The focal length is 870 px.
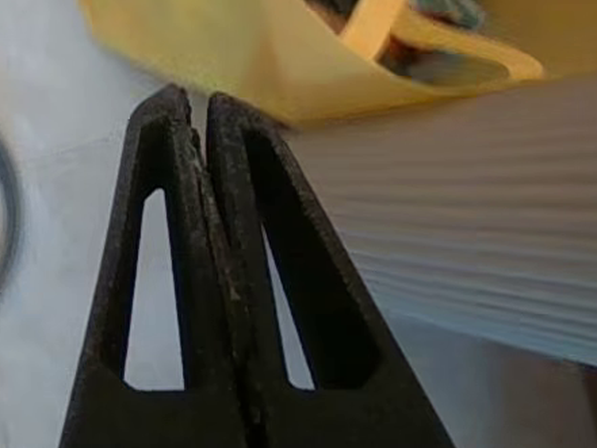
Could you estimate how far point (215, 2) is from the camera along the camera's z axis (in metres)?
0.624

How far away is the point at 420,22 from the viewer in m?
0.606

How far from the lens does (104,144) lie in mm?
750

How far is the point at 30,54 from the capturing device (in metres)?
0.713

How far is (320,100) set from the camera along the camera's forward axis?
0.607m

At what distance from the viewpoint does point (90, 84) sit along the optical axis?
0.739 m

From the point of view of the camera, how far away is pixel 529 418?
0.954 metres

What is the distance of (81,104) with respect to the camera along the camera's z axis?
737 mm
